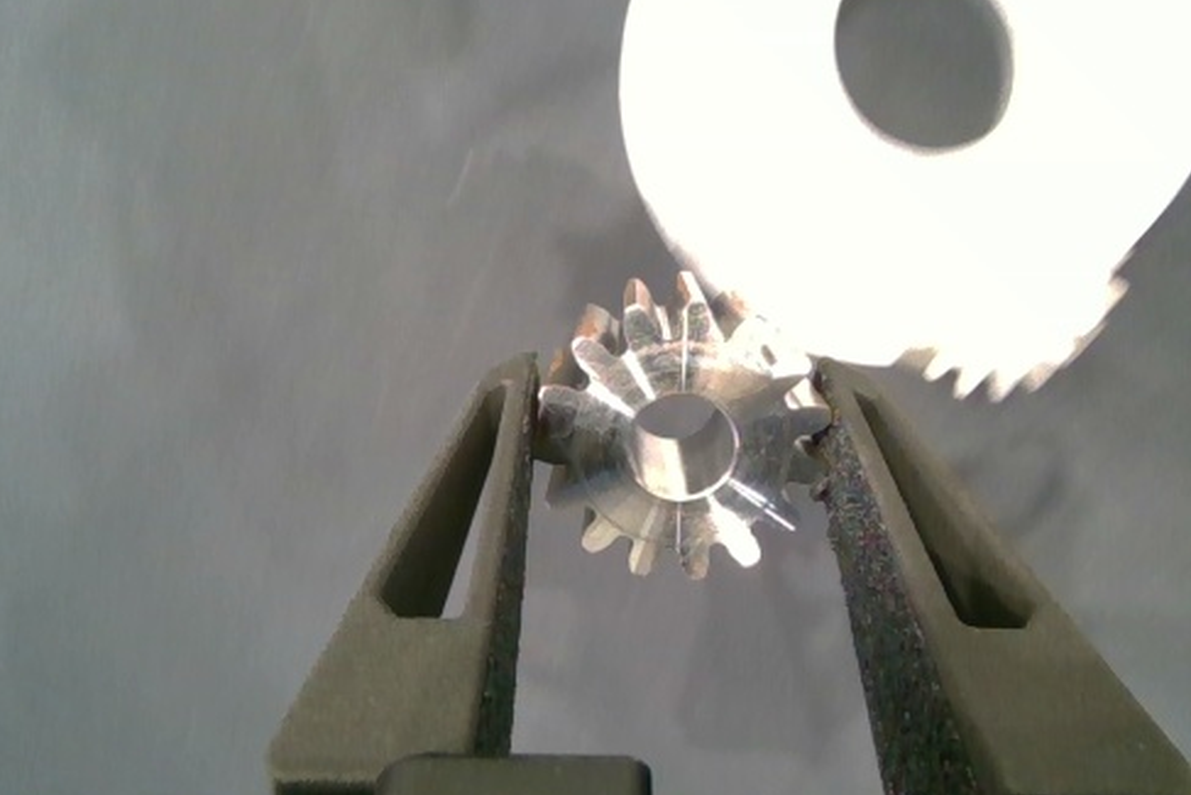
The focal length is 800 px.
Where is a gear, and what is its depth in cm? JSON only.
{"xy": [641, 431], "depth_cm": 11.6}
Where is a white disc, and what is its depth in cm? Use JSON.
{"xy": [903, 248], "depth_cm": 20.6}
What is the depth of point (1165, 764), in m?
0.06
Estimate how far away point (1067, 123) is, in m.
0.20
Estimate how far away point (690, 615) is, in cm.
23.2
